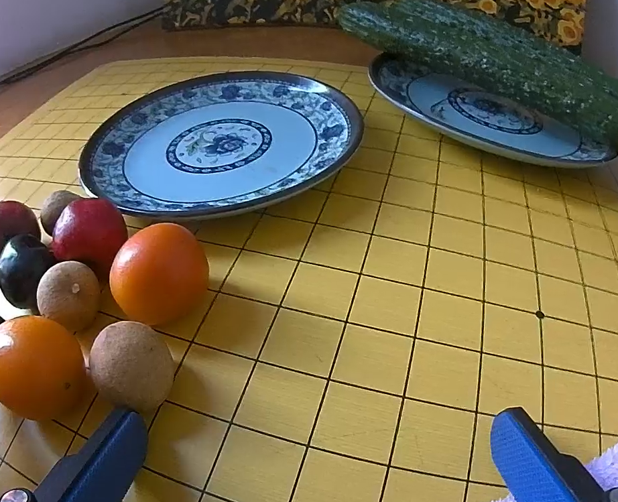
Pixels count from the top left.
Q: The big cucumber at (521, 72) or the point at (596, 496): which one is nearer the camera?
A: The point at (596, 496)
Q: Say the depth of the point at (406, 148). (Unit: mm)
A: 214 mm
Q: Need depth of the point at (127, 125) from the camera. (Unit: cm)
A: 22 cm
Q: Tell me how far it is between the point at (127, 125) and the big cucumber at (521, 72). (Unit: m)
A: 0.23 m
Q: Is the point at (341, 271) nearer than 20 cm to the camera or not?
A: Yes
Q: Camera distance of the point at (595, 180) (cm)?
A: 20 cm
